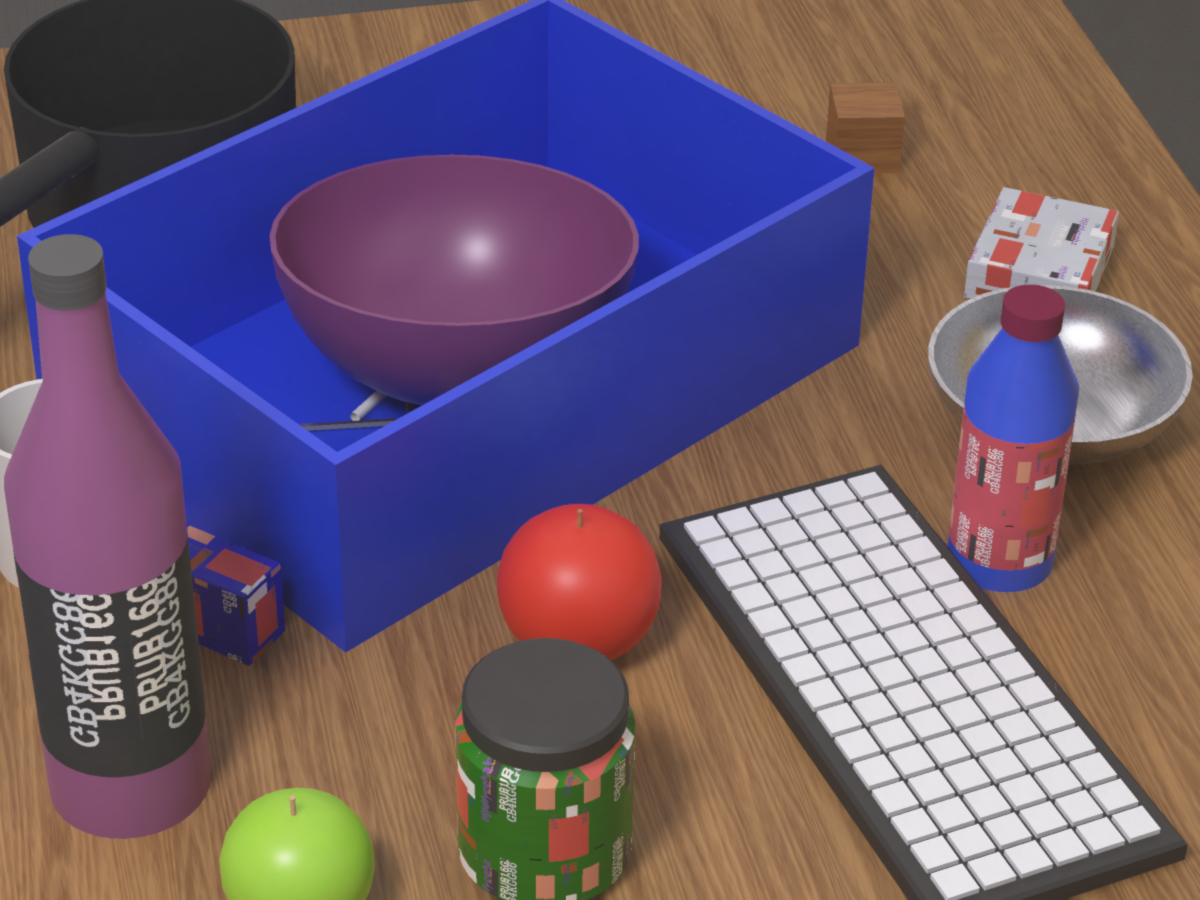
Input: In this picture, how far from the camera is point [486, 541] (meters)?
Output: 1.5
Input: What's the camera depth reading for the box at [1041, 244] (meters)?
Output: 1.7
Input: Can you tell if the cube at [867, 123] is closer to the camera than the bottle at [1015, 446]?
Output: No
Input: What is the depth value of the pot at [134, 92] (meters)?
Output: 1.8
